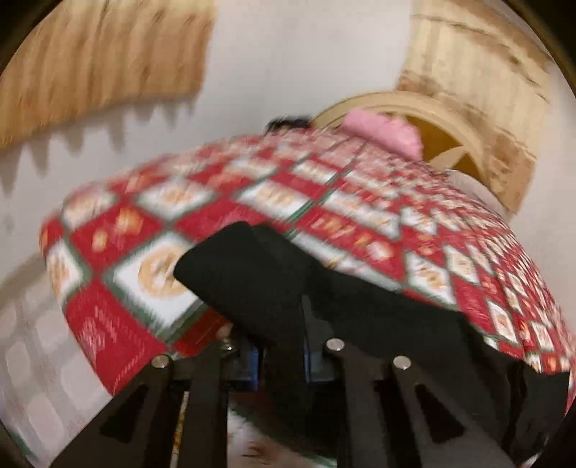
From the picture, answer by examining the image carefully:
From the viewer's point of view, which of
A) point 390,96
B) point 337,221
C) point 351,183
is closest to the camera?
point 337,221

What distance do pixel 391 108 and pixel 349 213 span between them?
5.368ft

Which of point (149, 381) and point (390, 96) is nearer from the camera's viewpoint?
point (149, 381)

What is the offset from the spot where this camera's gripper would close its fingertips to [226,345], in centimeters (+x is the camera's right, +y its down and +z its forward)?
(-2.1, 0.4, -5.2)

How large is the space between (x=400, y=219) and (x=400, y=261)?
147mm

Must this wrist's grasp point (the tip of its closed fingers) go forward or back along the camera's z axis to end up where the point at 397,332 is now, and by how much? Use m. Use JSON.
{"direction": "forward", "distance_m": 0.021}

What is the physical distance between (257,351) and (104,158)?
3.978ft

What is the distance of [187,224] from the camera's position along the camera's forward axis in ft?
0.755

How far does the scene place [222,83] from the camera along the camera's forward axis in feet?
3.935

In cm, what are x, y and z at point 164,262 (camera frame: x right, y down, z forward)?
(-10.8, 1.4, 18.4)

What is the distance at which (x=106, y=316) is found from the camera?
0.128m

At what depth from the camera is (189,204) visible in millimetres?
263

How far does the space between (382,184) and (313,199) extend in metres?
0.290

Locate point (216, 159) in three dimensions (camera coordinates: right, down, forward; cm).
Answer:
(-13.5, -18.2, 42.3)

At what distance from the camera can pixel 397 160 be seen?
1.056 m

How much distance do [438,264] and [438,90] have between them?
1.811 metres

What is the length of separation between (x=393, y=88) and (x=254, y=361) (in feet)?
6.620

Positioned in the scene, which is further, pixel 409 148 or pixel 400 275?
pixel 409 148

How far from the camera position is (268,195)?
33.0cm

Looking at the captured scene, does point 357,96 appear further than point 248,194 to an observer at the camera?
Yes

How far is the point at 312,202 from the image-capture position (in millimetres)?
346

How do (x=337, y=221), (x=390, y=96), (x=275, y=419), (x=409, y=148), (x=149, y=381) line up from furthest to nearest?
1. (x=390, y=96)
2. (x=409, y=148)
3. (x=337, y=221)
4. (x=275, y=419)
5. (x=149, y=381)

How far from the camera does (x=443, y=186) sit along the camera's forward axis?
0.926 metres

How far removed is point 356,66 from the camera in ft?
4.276

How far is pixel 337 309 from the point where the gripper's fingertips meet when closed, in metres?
0.054

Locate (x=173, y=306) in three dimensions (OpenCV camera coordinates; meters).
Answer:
(-0.085, 0.047, 0.154)

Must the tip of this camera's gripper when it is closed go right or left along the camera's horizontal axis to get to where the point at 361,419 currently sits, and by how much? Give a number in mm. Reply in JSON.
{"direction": "right", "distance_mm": 20}
